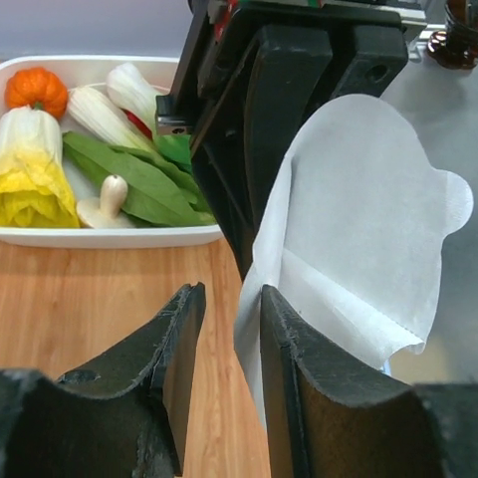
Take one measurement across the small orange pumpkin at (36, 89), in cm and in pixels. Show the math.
Physical size: about 7.7 cm
Endpoints: (7, 82), (66, 97)
Apparent size = sqrt((66 - 7)^2 + (97 - 82)^2) = 61 px
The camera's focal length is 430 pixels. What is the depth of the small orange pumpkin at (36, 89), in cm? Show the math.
Distance = focal length * physical size / apparent size = 430 * 7.7 / 61 = 54.3 cm
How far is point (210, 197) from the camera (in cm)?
21.4
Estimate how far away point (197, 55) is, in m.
0.16
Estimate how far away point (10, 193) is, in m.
0.47
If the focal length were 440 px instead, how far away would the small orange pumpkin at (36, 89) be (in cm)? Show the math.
Distance = focal length * physical size / apparent size = 440 * 7.7 / 61 = 55.5 cm
